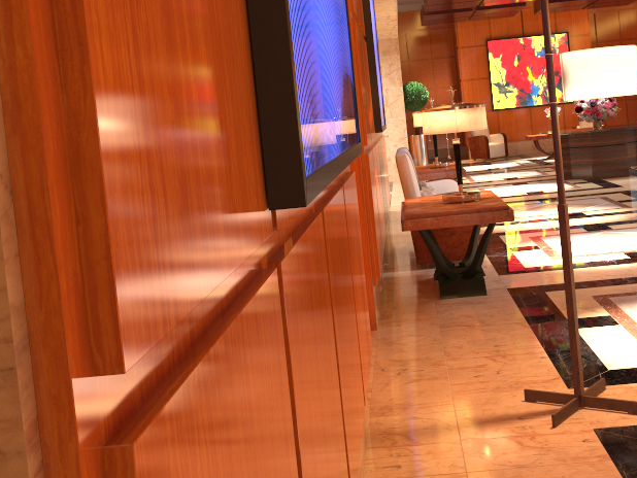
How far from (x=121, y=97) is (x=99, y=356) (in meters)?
0.19

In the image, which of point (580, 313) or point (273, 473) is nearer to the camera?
point (273, 473)

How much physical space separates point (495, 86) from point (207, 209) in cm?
2154

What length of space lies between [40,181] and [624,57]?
3.19m

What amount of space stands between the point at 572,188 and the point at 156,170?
40.7ft

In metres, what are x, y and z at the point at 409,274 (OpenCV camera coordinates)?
(0.72, 0.28, 7.19)

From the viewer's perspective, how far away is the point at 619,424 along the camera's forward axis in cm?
349

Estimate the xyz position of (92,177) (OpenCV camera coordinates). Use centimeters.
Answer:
(-16, -4, 64)

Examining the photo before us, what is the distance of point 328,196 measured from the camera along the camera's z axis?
8.63 feet

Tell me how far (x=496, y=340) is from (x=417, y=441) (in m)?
1.48

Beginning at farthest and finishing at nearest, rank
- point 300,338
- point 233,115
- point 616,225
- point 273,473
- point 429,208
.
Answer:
point 616,225 → point 429,208 → point 300,338 → point 273,473 → point 233,115

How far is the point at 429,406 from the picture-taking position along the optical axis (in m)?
3.97

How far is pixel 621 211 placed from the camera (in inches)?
377

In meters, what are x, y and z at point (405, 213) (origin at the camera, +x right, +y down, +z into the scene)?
(0.57, -0.17, 5.97)

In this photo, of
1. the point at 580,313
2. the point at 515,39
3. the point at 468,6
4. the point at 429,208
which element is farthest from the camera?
the point at 515,39

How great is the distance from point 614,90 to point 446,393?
1543 millimetres

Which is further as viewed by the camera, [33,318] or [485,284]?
[485,284]

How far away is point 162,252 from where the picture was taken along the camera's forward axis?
78 centimetres

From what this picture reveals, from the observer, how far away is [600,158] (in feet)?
44.0

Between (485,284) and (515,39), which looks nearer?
(485,284)

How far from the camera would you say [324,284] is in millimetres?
2101

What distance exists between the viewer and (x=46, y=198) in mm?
605

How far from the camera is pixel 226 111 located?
3.62ft
